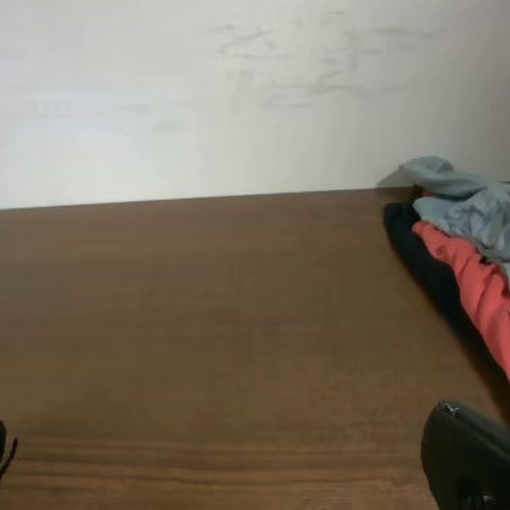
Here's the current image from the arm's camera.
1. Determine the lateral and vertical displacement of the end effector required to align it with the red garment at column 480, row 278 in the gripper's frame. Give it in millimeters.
Right 208 mm; down 94 mm.
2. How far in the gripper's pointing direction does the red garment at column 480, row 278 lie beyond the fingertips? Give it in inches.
9.6 in.
